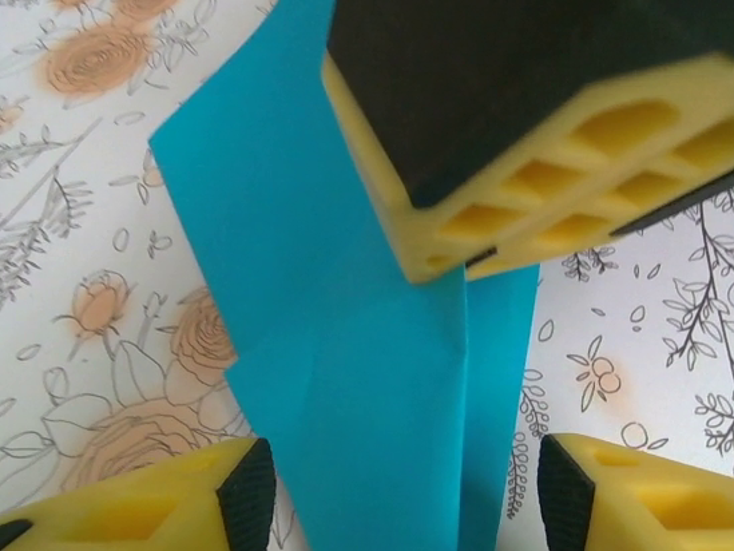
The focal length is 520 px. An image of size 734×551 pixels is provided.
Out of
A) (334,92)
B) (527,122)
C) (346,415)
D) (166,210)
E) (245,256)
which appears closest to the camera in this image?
(527,122)

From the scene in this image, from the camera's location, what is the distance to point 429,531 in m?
0.10

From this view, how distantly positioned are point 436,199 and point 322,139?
8.7 cm

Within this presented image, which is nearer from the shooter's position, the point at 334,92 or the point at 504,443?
the point at 334,92

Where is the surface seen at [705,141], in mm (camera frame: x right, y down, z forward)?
(43, -17, 63)

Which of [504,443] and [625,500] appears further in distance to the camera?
[504,443]

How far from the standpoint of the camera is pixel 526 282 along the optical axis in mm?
132

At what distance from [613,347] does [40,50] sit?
0.25 meters

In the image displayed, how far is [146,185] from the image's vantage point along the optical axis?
0.570ft

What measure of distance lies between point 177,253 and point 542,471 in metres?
0.12

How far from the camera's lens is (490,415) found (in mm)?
118

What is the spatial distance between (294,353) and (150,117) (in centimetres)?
11.8

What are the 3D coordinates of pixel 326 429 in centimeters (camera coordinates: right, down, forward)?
(-0.8, 3.3, 11.2)

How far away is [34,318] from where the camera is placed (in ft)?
0.50

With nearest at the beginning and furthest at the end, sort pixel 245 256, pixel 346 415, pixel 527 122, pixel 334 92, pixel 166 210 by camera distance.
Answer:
pixel 527 122, pixel 334 92, pixel 346 415, pixel 245 256, pixel 166 210

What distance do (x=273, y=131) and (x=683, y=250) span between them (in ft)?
0.39

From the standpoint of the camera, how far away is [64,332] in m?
0.15

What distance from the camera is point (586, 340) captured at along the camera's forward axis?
12.7cm

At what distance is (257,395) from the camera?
0.12 meters

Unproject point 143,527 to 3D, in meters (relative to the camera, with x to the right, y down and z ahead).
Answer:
(-0.031, 0.036, 0.075)

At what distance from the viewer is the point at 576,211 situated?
0.08m

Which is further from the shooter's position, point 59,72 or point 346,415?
point 59,72
